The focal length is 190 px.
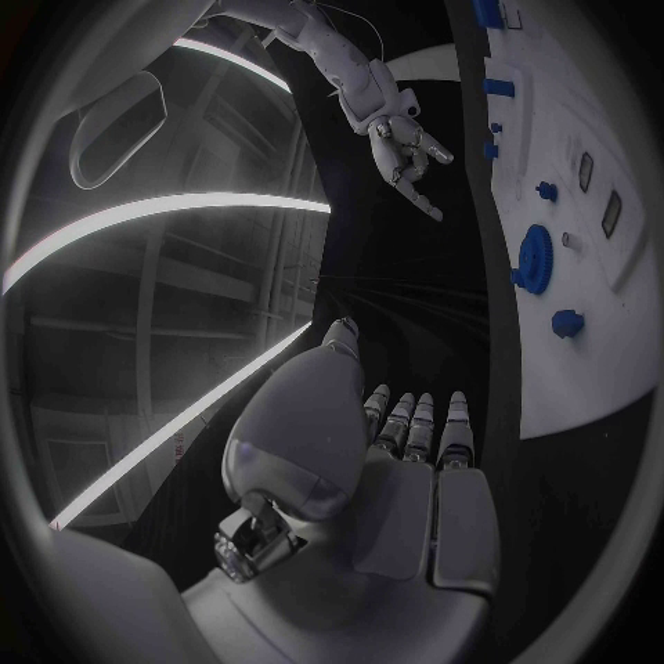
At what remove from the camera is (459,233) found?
98.8 centimetres

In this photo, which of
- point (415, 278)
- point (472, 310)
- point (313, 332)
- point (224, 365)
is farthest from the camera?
point (224, 365)

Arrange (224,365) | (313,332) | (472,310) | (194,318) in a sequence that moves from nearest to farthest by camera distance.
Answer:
(472,310) < (313,332) < (194,318) < (224,365)

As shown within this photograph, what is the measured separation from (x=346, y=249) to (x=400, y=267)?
483mm

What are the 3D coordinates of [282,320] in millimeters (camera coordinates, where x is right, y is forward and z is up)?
(-711, 2515, 139)

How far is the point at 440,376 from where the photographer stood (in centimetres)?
77.5

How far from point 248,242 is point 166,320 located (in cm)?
126.9

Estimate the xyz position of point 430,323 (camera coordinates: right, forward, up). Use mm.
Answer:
(497, 920, 42)

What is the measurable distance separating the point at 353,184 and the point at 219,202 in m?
1.057

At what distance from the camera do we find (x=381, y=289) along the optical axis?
1.198 metres

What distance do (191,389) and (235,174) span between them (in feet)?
7.123

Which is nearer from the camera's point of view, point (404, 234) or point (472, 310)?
point (472, 310)

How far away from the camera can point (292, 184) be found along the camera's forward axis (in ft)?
7.578

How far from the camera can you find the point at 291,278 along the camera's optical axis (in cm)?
257.7

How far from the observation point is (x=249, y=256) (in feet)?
7.537

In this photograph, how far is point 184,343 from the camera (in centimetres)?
179.3

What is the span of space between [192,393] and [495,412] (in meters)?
2.713

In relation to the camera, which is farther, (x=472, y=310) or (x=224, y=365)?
(x=224, y=365)

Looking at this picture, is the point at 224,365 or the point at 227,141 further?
the point at 224,365

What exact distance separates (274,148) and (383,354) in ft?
8.791

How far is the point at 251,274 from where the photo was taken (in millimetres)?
2370

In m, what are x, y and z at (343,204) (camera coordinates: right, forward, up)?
(0.072, 1.532, 0.910)

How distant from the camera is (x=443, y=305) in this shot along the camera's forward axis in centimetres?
93.4
